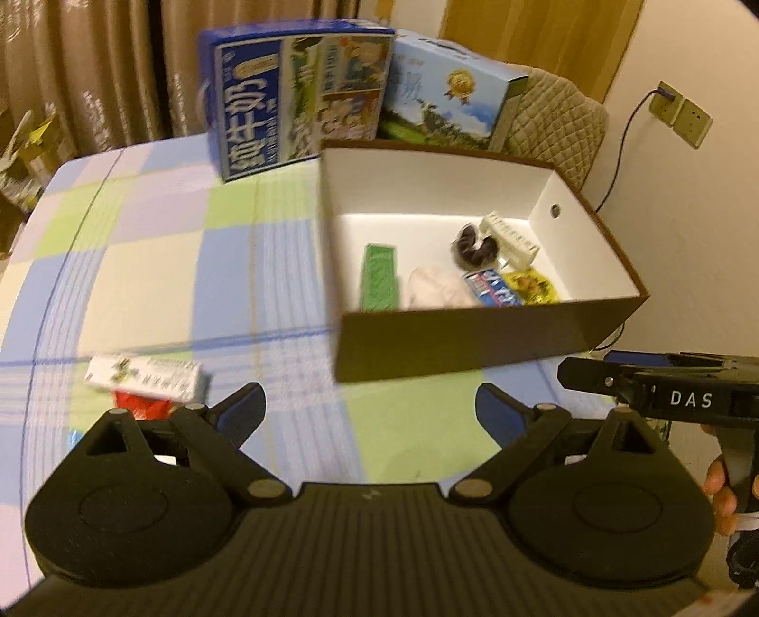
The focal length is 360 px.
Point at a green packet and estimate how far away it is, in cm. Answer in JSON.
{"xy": [378, 278], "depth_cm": 33.8}
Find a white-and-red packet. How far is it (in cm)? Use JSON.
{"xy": [144, 382], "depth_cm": 26.8}
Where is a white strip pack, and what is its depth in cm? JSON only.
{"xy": [510, 233], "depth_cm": 43.7}
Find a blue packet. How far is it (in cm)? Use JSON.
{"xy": [493, 292], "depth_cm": 38.4}
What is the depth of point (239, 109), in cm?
40.3
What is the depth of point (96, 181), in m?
0.453
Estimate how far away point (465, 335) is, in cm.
28.5
